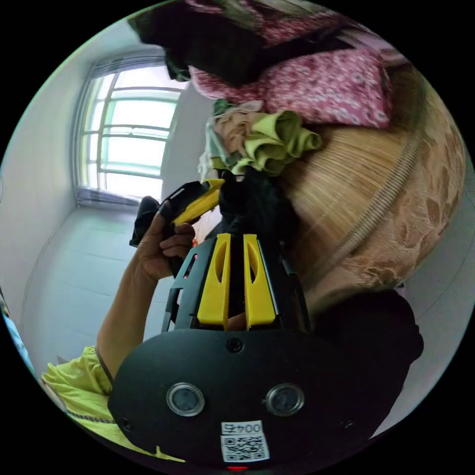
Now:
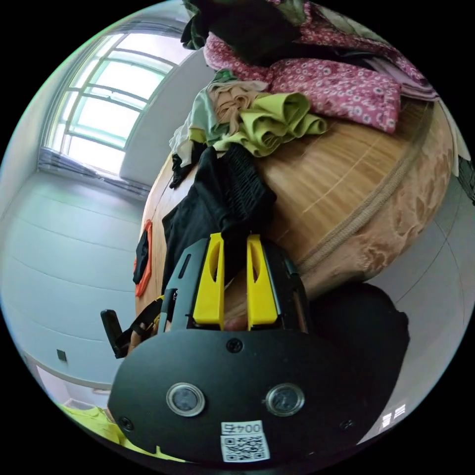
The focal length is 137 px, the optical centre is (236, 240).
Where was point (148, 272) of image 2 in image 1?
hidden
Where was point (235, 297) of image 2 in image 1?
hidden
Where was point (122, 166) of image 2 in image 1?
[163, 192]
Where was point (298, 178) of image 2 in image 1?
[300, 202]
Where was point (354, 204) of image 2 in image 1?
[346, 227]
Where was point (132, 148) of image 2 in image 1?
[167, 174]
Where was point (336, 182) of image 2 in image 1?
[332, 203]
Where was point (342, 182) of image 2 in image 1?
[336, 204]
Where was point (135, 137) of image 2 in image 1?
[167, 164]
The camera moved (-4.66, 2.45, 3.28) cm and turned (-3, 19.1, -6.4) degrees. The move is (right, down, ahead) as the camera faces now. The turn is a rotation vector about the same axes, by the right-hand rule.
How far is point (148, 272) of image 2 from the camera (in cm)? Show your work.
Match in image 1: hidden, so can't triangulate
Depth ~ 60.9 cm
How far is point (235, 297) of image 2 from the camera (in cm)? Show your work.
Match in image 1: hidden, so can't triangulate
Depth ~ 19.0 cm
